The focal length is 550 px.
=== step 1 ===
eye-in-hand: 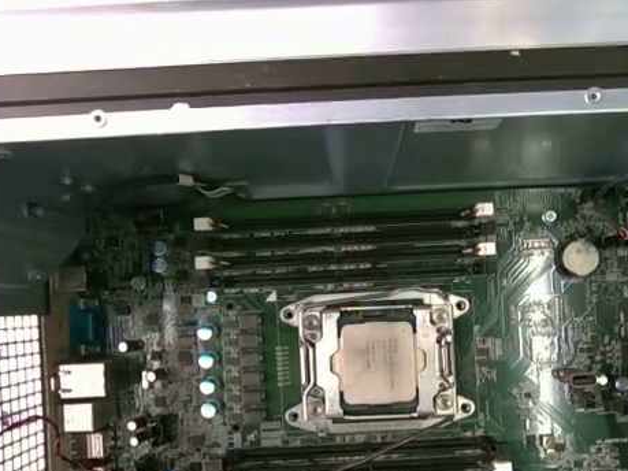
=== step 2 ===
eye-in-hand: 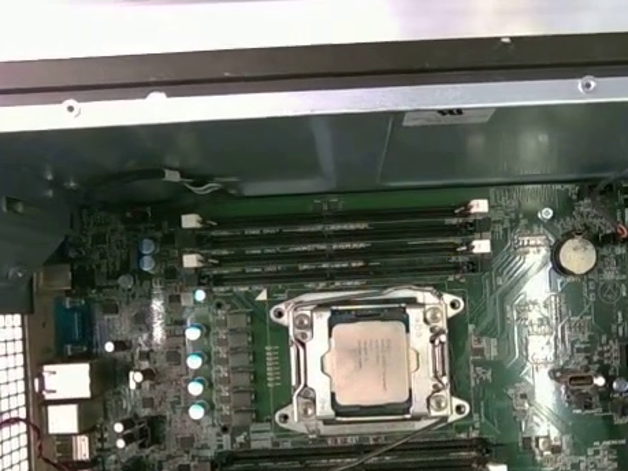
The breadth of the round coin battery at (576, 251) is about 2.4 centimetres.
